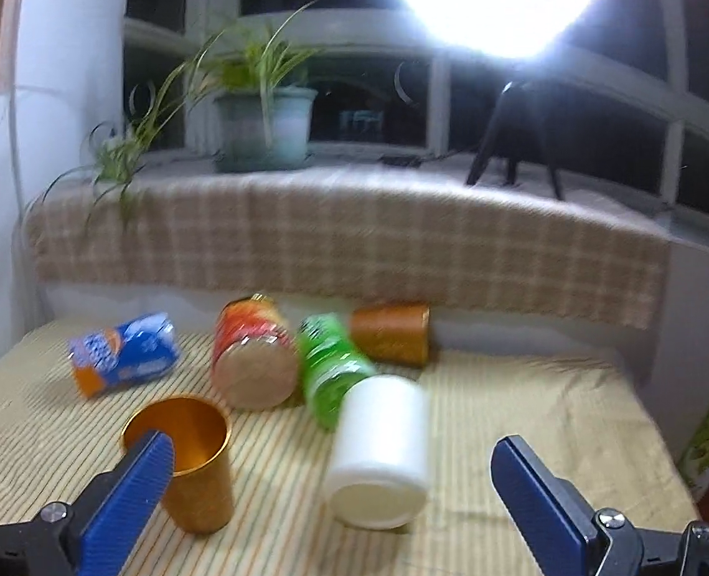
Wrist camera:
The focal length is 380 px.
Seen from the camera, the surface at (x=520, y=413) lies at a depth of 35.3 centimetres.
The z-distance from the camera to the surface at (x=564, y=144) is 105.7 centimetres.
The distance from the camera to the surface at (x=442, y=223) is 40.8 centimetres.
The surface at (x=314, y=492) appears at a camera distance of 26.6 centimetres.
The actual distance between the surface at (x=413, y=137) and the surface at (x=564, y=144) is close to 50.7 centimetres.
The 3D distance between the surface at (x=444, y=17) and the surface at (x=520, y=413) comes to 49.3 centimetres.
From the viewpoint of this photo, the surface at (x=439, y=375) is 41.7 centimetres away.
